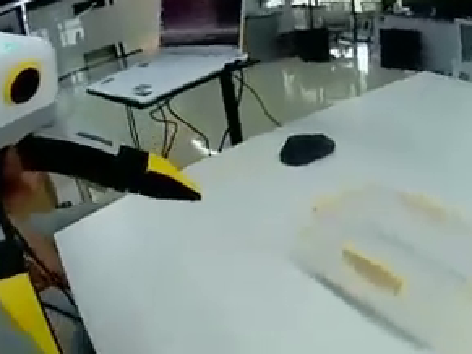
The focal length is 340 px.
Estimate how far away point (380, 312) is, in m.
0.296
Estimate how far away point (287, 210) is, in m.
0.460
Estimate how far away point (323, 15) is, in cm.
476.5
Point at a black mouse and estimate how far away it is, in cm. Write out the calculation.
Location: (302, 150)
Edges: (281, 149), (333, 149)
Size in the image = 333 - 281 = 52 px
Actual size ≈ 9.1 cm
Distance = focal length * actual size / size in the image = 340 * 9.1 / 52 = 59.5 cm
